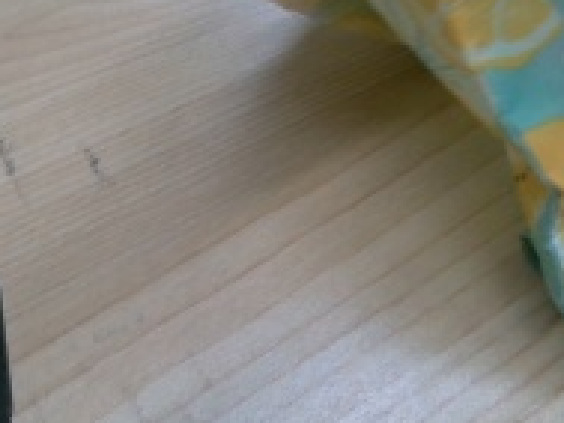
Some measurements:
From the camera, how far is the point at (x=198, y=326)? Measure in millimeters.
It's 148 millimeters away.
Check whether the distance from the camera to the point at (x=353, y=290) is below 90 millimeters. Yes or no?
no
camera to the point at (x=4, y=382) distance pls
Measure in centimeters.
Around 8.9 centimeters.
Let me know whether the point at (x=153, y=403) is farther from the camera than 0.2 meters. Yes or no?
no
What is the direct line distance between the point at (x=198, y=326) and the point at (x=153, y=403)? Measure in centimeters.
They're about 2.1 centimeters apart.
